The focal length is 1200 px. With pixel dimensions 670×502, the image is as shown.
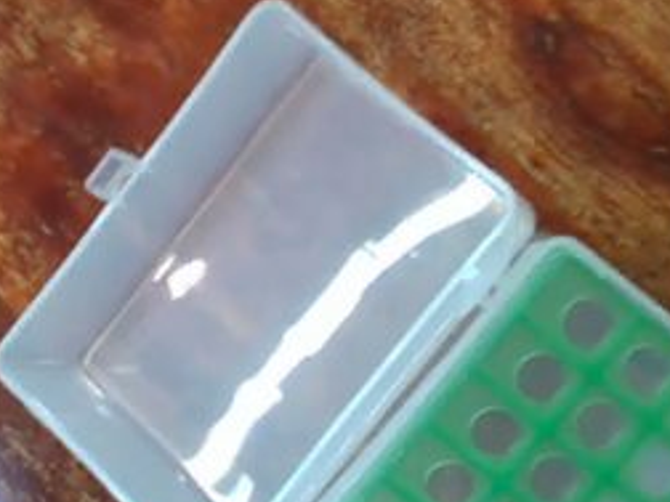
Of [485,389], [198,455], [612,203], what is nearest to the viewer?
[485,389]

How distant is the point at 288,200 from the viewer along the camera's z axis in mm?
352

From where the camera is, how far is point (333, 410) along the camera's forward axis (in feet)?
1.153

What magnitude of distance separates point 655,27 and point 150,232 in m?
0.180

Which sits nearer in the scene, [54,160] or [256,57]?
[256,57]

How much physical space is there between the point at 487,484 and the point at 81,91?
0.678 feet

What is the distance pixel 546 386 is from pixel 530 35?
0.161 meters

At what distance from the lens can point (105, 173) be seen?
0.407 meters

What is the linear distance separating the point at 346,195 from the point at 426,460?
0.326ft

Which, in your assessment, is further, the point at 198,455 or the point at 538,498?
the point at 198,455

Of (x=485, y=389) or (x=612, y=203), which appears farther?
(x=612, y=203)

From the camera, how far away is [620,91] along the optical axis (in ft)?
1.301

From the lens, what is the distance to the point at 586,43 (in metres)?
0.396

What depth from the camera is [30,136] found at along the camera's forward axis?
40.8 cm

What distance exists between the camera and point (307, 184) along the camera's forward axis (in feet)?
1.147

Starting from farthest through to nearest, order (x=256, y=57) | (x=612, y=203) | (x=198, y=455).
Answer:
(x=612, y=203) → (x=198, y=455) → (x=256, y=57)

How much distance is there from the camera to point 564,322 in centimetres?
27.2

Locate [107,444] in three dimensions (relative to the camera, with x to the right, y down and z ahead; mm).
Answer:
(-61, 52, 323)

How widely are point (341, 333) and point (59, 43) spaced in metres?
0.141

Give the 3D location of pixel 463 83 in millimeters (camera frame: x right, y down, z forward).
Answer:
(43, -56, 399)

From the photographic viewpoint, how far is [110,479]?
1.007 ft

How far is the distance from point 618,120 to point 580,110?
0.013 metres

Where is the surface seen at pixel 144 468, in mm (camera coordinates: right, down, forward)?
(-51, 59, 326)
